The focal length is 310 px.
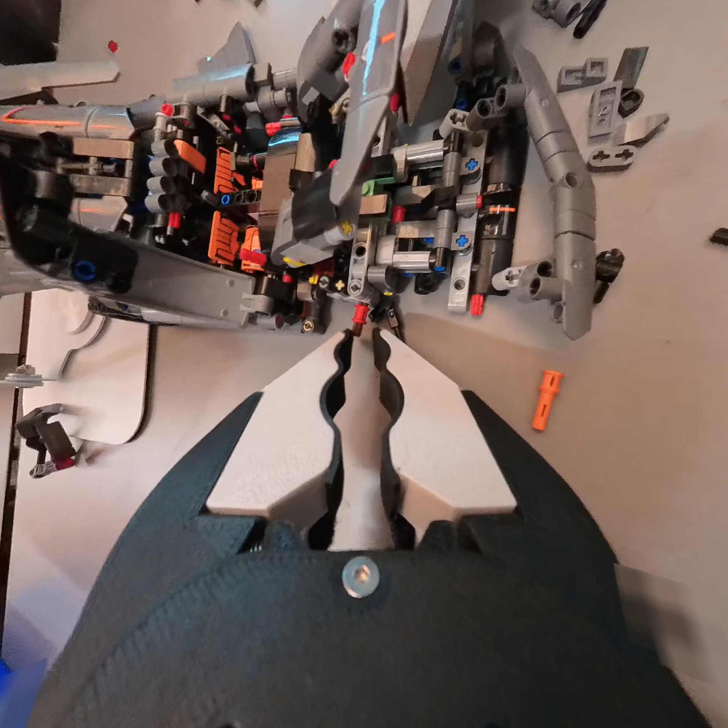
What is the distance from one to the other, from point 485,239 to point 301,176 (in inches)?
3.22

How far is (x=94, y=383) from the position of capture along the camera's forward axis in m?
0.241

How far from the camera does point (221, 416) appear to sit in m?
0.193

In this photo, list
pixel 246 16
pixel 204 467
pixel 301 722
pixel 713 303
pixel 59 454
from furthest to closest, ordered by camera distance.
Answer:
pixel 59 454 > pixel 246 16 > pixel 713 303 > pixel 204 467 > pixel 301 722

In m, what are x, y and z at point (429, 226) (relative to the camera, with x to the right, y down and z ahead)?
(0.028, -0.058, 0.130)

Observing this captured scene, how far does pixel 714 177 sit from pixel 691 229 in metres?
0.019

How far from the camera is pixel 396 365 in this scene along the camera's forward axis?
0.349 feet

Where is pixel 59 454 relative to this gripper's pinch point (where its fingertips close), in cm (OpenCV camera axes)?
(-23.8, 8.6, 8.7)

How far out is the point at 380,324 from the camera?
0.512 ft

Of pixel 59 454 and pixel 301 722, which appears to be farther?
pixel 59 454

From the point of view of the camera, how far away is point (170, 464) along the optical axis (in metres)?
0.208

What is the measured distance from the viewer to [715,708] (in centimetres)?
10.2

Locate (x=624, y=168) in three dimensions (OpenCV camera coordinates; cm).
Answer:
(10.2, -7.7, 12.0)

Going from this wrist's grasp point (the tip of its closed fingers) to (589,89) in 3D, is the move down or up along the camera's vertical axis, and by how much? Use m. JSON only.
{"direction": "up", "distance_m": 0.099}

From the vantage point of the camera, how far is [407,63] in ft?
0.379

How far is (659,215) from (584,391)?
7.1 cm

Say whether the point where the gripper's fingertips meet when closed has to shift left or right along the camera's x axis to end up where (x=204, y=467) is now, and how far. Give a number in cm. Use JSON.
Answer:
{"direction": "left", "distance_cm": 3.7}

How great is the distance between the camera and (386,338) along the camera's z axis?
0.399 feet

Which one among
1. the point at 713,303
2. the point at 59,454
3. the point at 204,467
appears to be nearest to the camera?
the point at 204,467

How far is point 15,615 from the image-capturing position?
27.0 centimetres

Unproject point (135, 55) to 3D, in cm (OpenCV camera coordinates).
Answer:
(-18.9, -25.4, 25.2)

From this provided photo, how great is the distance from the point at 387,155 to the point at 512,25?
0.090 m

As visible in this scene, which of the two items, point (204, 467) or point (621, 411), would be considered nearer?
point (204, 467)

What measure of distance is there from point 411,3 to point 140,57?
27.9 cm

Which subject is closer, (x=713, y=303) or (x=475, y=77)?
(x=713, y=303)

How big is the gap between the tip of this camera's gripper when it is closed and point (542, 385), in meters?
0.081

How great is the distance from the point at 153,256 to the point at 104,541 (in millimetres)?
242
